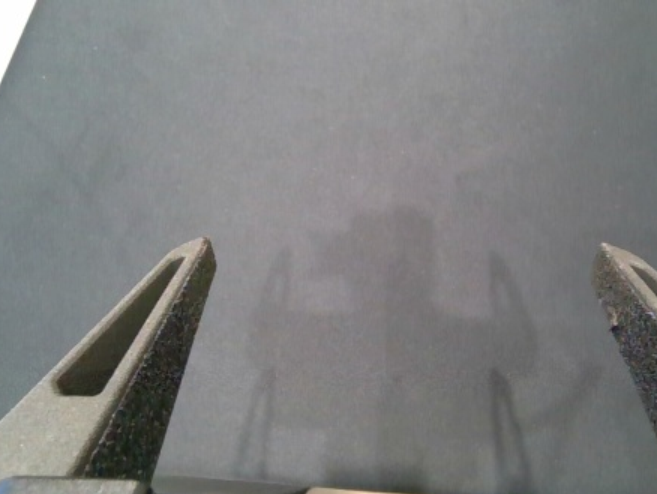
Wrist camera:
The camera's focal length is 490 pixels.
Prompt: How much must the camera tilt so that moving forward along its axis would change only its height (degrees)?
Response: 24

